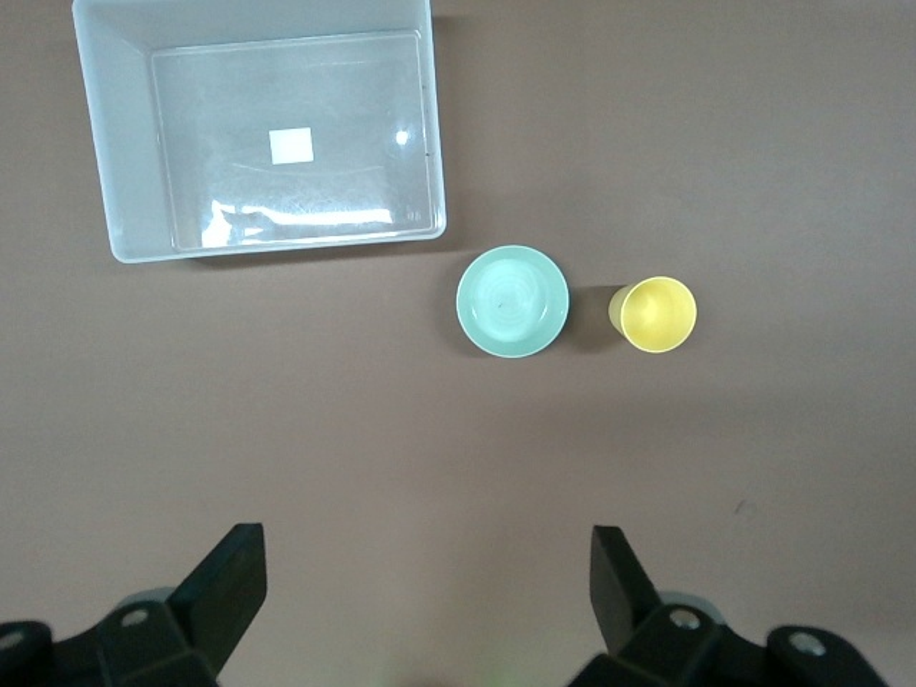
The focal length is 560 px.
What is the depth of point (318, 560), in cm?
67.1
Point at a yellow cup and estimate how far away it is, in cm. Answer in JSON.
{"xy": [657, 315], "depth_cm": 62.2}
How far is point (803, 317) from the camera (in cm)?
64.1
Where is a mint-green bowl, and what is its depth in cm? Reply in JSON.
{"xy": [513, 301], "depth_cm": 63.2}
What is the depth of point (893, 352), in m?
0.648
